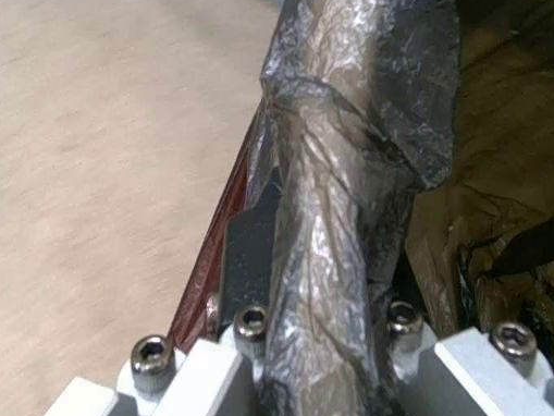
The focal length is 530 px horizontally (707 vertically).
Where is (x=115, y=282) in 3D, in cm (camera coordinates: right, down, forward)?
(-18.4, 6.3, 60.5)

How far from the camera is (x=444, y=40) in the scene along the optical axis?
0.137m

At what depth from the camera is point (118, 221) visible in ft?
2.128

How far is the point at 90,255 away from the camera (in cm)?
62.5

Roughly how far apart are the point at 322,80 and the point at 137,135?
2.025 ft

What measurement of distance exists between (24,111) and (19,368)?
0.325 m

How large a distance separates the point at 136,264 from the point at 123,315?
53 mm

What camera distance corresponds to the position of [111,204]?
66.3cm

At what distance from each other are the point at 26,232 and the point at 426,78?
0.611 metres

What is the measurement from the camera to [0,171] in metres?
0.689

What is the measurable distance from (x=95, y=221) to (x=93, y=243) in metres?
0.027

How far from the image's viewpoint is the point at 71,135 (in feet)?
2.346

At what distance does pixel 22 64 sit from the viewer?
812 mm

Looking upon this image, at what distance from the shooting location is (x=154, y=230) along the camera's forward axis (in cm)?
63.4

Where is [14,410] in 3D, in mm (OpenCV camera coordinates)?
(-257, 148, 520)

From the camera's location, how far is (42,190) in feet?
2.199

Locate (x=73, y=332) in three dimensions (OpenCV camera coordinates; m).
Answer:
(-0.218, 0.100, 0.569)
